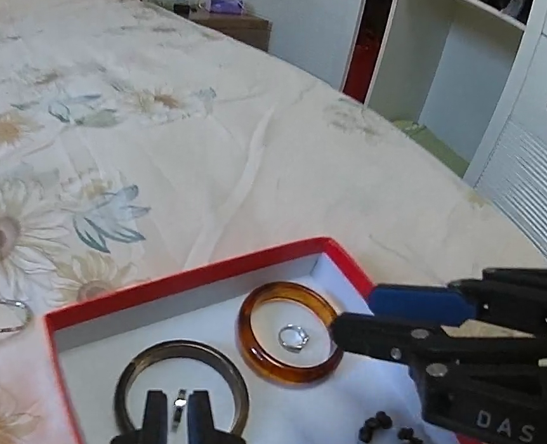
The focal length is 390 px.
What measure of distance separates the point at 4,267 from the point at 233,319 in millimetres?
171

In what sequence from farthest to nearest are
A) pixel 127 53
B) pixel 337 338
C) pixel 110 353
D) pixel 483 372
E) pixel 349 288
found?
pixel 127 53, pixel 349 288, pixel 110 353, pixel 337 338, pixel 483 372

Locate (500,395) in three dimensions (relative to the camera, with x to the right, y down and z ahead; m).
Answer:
(0.070, 0.044, 0.092)

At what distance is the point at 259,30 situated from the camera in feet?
5.48

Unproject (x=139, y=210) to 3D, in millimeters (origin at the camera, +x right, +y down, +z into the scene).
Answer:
(-107, -11, 302)

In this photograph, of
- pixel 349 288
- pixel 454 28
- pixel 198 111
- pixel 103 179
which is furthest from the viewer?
pixel 454 28

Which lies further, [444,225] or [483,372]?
[444,225]

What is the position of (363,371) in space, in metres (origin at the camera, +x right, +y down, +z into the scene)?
(0.065, 0.097, 0.248)

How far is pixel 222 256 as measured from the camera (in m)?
0.29

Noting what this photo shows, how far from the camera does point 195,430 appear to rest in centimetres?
8.7

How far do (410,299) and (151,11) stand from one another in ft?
3.91

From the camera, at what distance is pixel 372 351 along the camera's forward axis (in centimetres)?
15.6

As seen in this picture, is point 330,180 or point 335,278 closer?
point 335,278

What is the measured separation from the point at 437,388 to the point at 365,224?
10.24 inches

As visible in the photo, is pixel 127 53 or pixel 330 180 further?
pixel 127 53

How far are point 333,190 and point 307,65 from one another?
4.587 feet

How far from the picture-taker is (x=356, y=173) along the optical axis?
0.42m

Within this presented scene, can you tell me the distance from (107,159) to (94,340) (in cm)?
20.2

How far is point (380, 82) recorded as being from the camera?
1501mm

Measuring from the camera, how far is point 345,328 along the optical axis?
16.8 cm

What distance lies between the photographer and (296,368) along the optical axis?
0.739ft

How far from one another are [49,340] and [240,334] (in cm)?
11.6

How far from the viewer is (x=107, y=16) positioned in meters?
0.92
